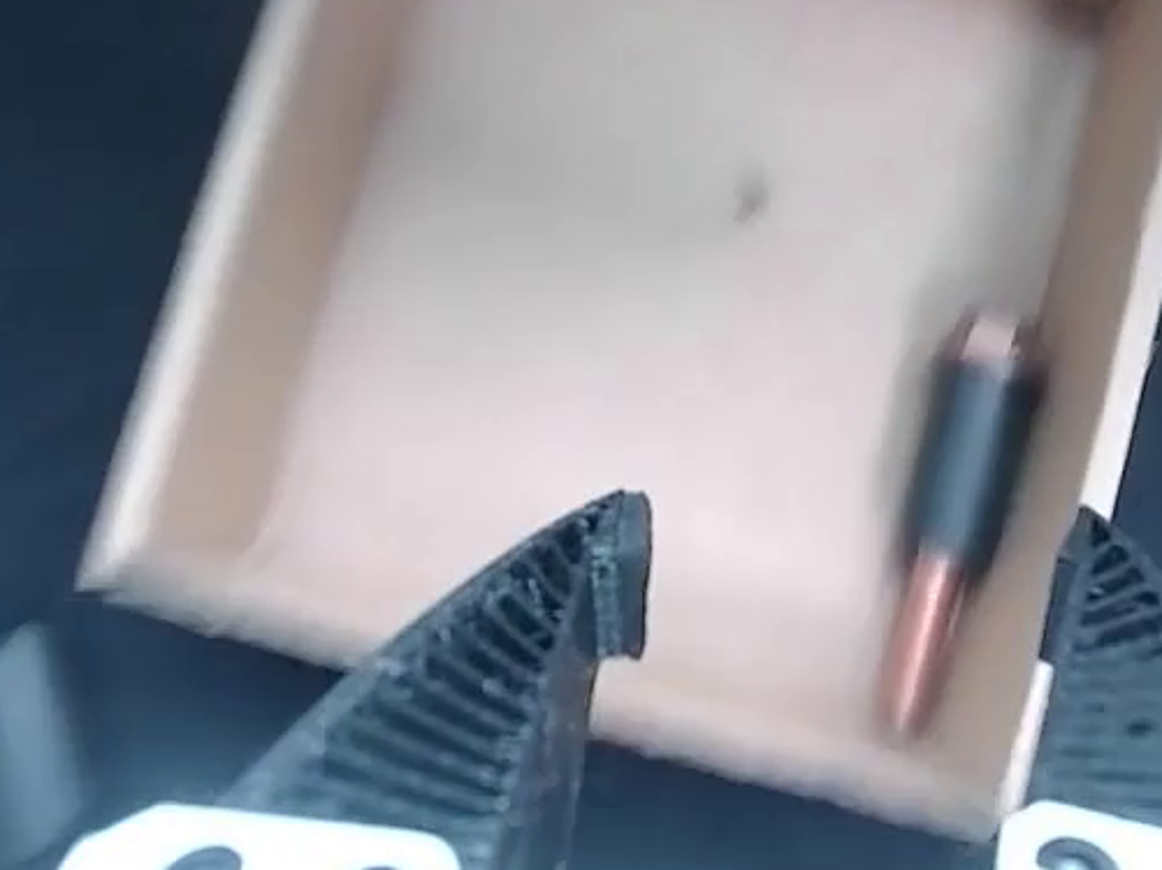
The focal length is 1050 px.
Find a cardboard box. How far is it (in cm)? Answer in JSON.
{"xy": [641, 133], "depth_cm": 19.8}
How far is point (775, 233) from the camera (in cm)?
19.6
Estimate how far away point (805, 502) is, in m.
0.19
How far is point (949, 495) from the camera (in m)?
0.18
